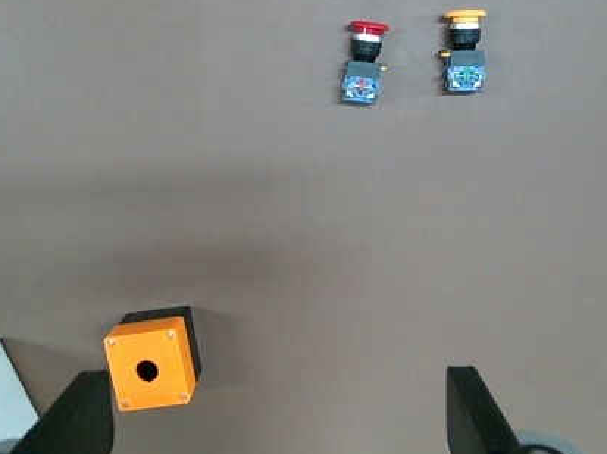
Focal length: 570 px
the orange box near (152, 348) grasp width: 3 in
